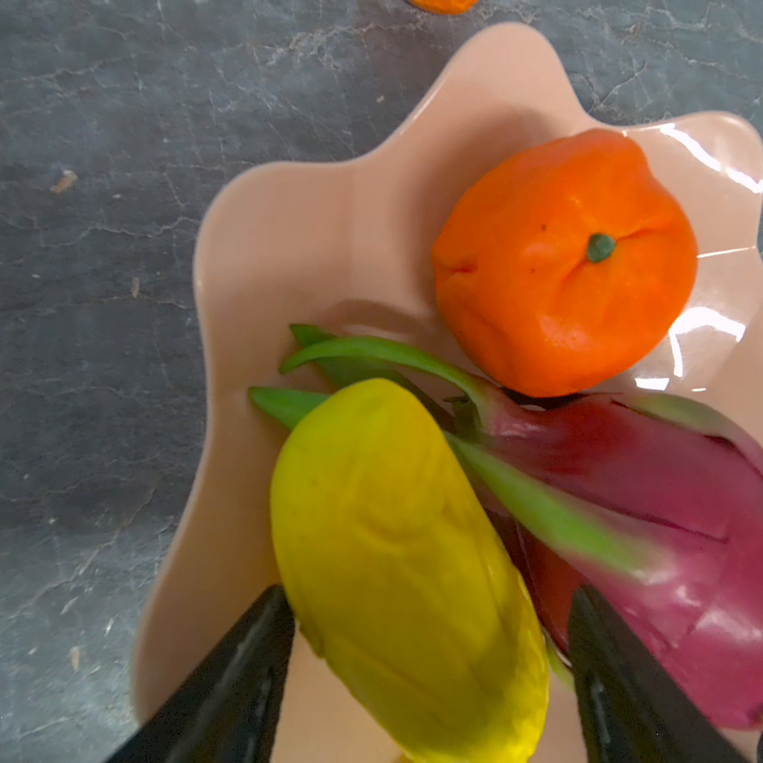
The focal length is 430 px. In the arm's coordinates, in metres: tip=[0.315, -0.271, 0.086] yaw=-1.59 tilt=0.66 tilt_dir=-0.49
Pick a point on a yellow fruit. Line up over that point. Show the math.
Yellow fruit: pixel (404, 561)
Going straight down, the gripper lands at: (422, 615)
Offset right in the picture ≈ -0.007 m
Offset up in the picture ≈ 0.015 m
Picture right, in the arm's axes = (cos(yaw), sin(yaw)) = (cos(-1.59), sin(-1.59)) = (-0.019, -1.000)
Picture up, in the arm's axes = (-sin(yaw), cos(yaw)) = (1.000, -0.019)
Move = offset right × picture right + offset up × picture up = -0.007 × (-0.019, -1.000) + 0.015 × (1.000, -0.019) = (0.015, 0.007) m
Goal = tip + move = (0.315, -0.271) + (0.015, 0.007) = (0.330, -0.264) m
Length of the move = √(0.015² + 0.007²) = 0.017 m
Already lined up (within 0.02 m)? 0.017 < 0.02, so yes
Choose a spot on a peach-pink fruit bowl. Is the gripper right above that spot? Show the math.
Peach-pink fruit bowl: pixel (312, 230)
Going straight down, the gripper lands at: (422, 615)
Offset right in the picture ≈ -0.023 m
Offset up in the picture ≈ 0.089 m
Picture right, in the arm's axes = (cos(yaw), sin(yaw)) = (cos(-1.59), sin(-1.59)) = (-0.019, -1.000)
Picture up, in the arm's axes = (-sin(yaw), cos(yaw)) = (1.000, -0.019)
Move = offset right × picture right + offset up × picture up = -0.023 × (-0.019, -1.000) + 0.089 × (1.000, -0.019) = (0.089, 0.021) m
Goal = tip + move = (0.315, -0.271) + (0.089, 0.021) = (0.404, -0.250) m
Length of the move = √(0.089² + 0.021²) = 0.091 m
Lined up (within 0.02 m)? 0.091 ≥ 0.02, so no
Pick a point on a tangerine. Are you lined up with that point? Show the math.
Tangerine: pixel (566, 262)
Going straight down, the gripper lands at: (422, 615)
Offset right in the picture ≈ 0.035 m
Offset up in the picture ≈ 0.076 m
Picture right, in the arm's axes = (cos(yaw), sin(yaw)) = (cos(-1.59), sin(-1.59)) = (-0.019, -1.000)
Picture up, in the arm's axes = (-sin(yaw), cos(yaw)) = (1.000, -0.019)
Move = offset right × picture right + offset up × picture up = 0.035 × (-0.019, -1.000) + 0.076 × (1.000, -0.019) = (0.075, -0.036) m
Goal = tip + move = (0.315, -0.271) + (0.075, -0.036) = (0.390, -0.307) m
Length of the move = √(0.075² + (-0.036)²) = 0.083 m
Lined up (within 0.02 m)? 0.083 ≥ 0.02, so no
